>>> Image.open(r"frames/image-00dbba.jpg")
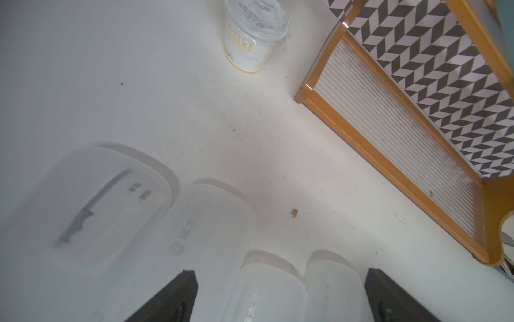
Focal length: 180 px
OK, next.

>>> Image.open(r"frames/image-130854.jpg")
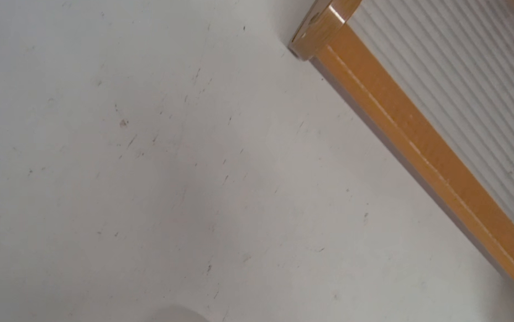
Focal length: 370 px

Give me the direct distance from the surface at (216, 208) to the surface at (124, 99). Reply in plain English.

Around 63 mm.

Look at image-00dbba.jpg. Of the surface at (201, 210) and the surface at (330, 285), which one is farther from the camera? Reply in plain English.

The farther one is the surface at (330, 285).

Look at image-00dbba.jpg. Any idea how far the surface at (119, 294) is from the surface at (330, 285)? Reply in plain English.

Roughly 210 mm in a straight line.

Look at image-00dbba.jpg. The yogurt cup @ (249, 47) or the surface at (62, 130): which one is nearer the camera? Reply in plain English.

The surface at (62, 130) is in front.

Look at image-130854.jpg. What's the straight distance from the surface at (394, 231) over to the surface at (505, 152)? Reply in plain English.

Roughly 108 mm.

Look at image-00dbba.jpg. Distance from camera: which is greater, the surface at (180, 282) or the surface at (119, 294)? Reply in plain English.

The surface at (119, 294), by depth.

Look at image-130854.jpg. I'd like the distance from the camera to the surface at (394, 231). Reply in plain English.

242 mm or so.

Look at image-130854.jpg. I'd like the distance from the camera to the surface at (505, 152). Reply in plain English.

Its depth is about 298 mm.

